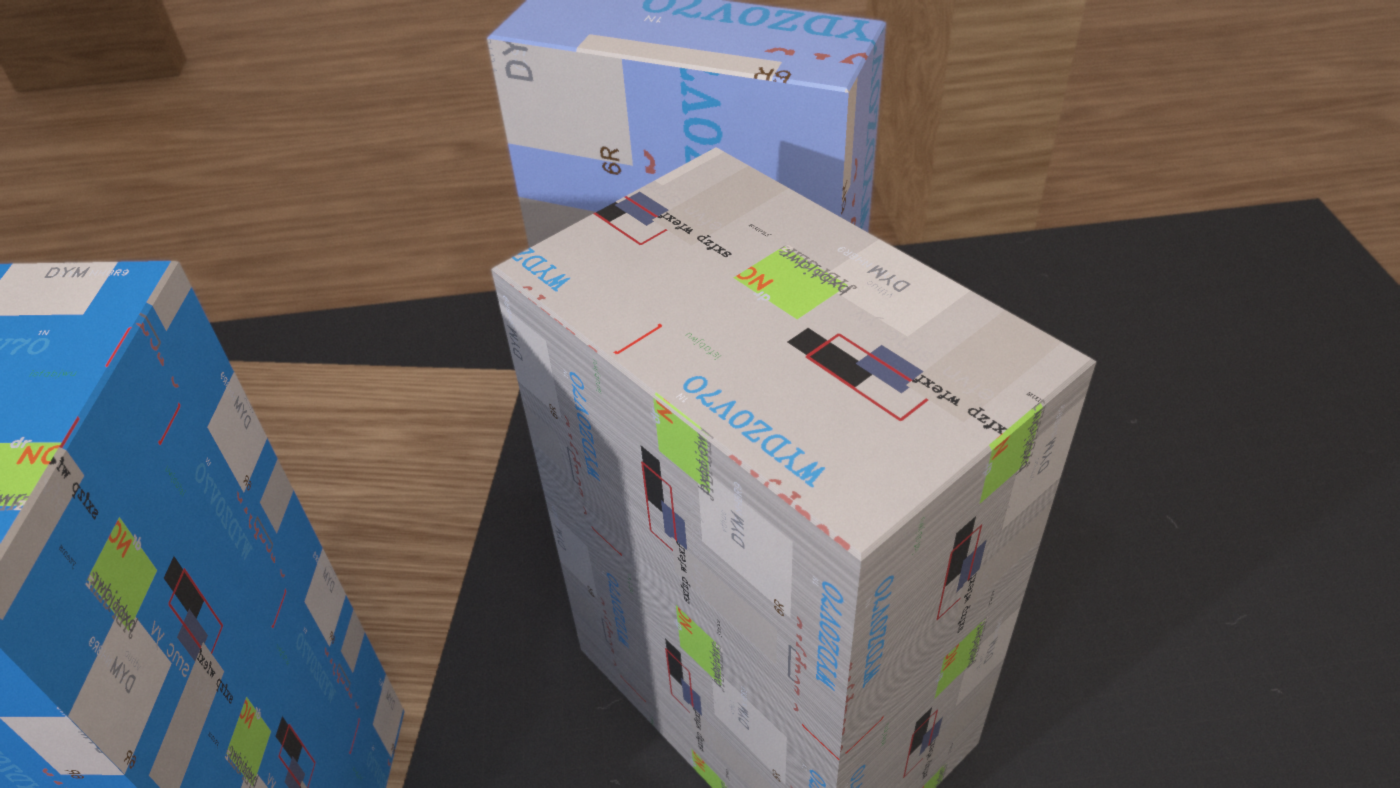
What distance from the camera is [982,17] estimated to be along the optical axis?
119.0 centimetres

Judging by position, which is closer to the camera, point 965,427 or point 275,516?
point 965,427

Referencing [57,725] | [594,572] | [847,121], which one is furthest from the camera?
[594,572]

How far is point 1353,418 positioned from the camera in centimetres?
39.3

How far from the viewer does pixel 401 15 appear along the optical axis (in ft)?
6.975

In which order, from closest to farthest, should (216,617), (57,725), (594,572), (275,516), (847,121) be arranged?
1. (57,725)
2. (216,617)
3. (275,516)
4. (847,121)
5. (594,572)

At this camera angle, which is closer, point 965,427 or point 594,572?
point 965,427

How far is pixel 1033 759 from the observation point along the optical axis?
0.307m

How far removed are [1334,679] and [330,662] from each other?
292 mm

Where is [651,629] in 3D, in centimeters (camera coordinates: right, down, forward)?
(-1.2, 6.1, 27.1)

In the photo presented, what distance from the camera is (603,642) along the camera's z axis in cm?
31.3

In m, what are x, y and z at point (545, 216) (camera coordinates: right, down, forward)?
(-0.047, -0.054, 0.322)

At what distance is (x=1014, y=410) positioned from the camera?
190mm

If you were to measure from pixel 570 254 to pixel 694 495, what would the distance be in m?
0.061

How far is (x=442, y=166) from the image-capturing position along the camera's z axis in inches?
68.23

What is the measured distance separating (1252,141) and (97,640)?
1.850 meters

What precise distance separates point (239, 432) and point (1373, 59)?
214.0cm

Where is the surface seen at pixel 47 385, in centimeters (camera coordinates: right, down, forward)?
(-10.9, -0.1, 17.6)

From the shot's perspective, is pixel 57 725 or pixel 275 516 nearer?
pixel 57 725

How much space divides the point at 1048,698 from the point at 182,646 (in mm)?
240

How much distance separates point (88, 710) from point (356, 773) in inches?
4.92

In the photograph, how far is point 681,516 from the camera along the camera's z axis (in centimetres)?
21.7

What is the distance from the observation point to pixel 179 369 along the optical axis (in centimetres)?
20.0
